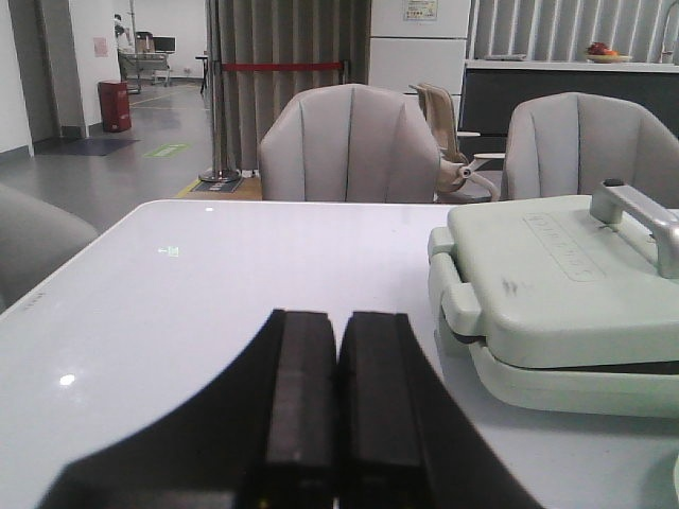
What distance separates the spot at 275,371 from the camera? 9 cm, roughly.
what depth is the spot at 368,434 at I'd estimate 8 cm.
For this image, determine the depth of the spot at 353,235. Estimated at 78 cm.
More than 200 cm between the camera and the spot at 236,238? no
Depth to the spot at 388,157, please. It's 143 cm away.
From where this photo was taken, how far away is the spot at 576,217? That's 50 cm.
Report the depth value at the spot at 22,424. Maybe 38 cm.
